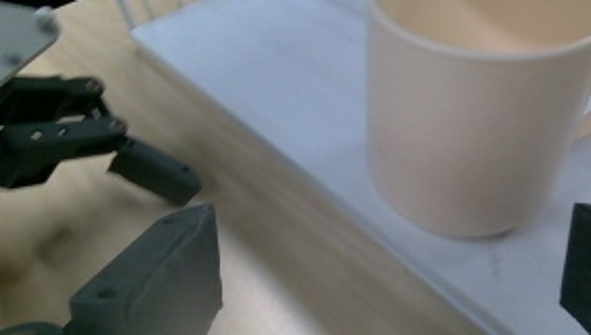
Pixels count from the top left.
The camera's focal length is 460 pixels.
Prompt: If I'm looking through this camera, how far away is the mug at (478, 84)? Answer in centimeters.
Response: 13.2 cm

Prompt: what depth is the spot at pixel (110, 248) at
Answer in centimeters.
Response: 23.2 cm

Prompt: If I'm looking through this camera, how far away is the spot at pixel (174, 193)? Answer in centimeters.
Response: 23.5 cm

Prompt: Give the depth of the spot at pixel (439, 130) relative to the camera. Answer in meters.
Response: 0.150 m

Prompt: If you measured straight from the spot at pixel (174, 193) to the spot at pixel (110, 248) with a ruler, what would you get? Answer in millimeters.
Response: 41 mm

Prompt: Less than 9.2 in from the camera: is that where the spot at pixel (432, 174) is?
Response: yes

